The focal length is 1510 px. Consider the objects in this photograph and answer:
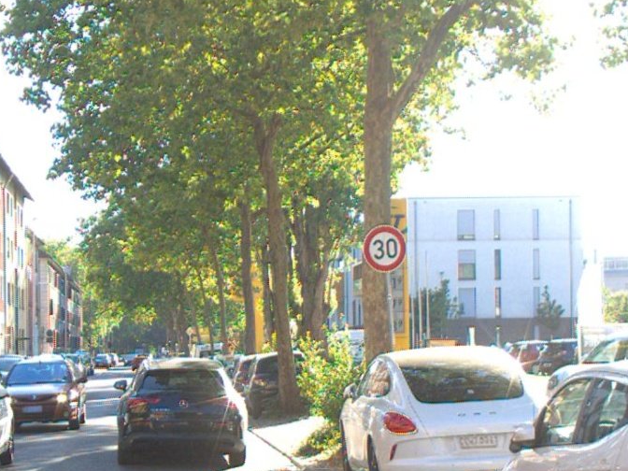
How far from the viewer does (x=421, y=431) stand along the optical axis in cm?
1435

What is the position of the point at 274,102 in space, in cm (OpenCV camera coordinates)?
(-92, -285, 3442)

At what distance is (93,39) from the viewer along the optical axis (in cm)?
3241

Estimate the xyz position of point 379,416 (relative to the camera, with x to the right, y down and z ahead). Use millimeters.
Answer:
(655, 1704, 14952)

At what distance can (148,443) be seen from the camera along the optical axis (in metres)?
19.5

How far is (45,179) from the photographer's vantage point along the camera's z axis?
49.8 meters

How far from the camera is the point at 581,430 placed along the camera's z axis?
8.88 meters

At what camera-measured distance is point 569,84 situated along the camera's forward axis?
31542 mm

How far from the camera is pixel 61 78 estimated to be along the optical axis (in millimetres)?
31943

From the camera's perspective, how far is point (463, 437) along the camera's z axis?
562 inches

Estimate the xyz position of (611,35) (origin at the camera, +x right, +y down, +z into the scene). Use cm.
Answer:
(460, -294, 2415)

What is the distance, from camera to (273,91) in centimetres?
3304

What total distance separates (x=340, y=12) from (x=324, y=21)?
1.50m

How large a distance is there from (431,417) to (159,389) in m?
6.34
